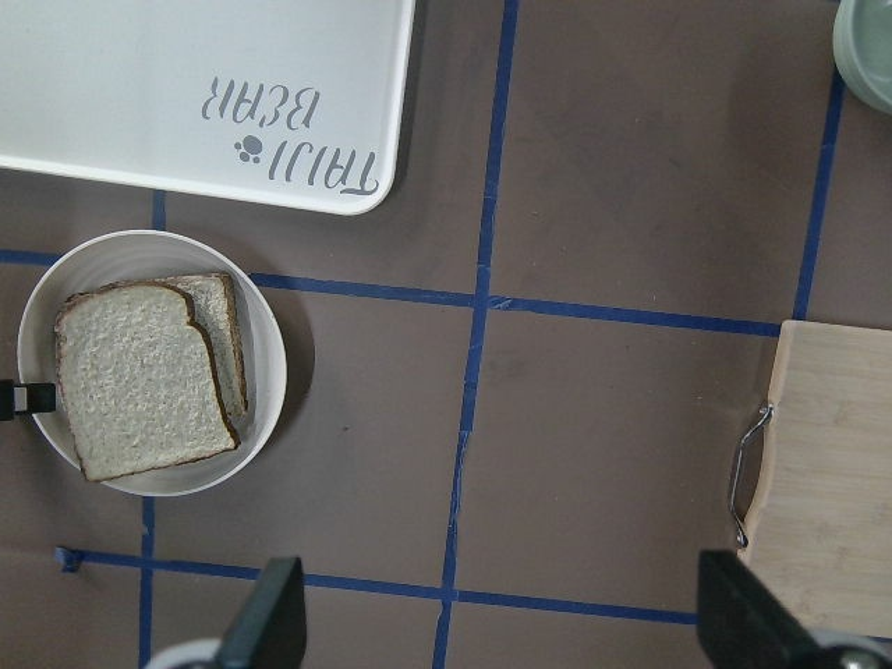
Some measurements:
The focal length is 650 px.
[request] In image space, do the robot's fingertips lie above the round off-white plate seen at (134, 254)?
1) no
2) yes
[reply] 1
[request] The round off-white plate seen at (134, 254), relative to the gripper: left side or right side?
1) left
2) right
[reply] 1
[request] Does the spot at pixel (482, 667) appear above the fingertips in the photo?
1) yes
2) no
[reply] 2
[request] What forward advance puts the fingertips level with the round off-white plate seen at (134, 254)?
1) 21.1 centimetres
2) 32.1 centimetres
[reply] 2
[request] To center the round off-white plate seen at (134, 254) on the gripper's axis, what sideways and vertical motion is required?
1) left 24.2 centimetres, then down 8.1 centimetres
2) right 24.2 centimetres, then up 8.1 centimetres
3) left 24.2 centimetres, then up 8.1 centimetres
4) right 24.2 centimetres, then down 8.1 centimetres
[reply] 3
